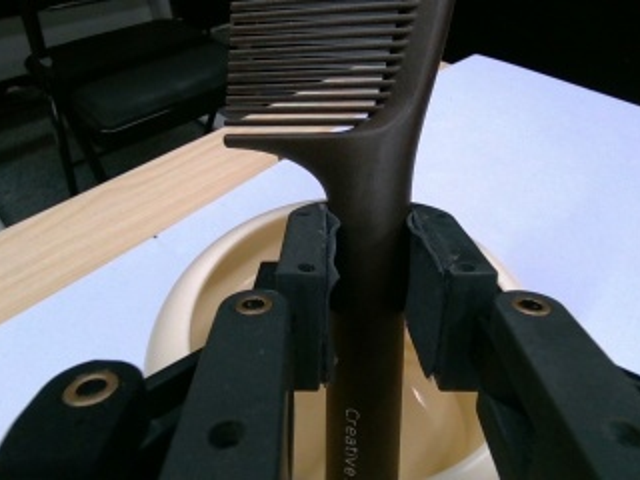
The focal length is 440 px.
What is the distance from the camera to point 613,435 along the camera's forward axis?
4.9 centimetres

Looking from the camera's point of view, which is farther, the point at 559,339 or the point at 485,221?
the point at 485,221

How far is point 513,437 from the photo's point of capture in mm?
66

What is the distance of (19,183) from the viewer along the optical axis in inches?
51.61

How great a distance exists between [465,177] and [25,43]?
1.39 m

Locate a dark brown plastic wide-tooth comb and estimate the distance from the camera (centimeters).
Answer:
[369,251], 9.9 centimeters

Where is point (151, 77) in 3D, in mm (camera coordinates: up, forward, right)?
(333, 899, -344)

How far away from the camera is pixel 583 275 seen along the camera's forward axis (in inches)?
9.62

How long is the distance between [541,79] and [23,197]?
1362 millimetres

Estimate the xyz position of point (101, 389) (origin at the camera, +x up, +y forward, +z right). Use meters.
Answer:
(-0.022, 0.064, -0.032)

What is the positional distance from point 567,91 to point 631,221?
0.630ft

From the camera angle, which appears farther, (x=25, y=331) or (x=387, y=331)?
(x=25, y=331)

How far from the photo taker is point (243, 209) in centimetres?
28.0

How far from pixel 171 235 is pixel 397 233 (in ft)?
0.64

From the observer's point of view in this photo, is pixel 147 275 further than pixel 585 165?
No

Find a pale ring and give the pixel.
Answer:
[179, 301]

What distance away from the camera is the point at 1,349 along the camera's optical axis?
0.21 meters

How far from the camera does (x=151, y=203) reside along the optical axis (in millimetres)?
314

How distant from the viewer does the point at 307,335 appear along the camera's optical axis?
0.08 meters
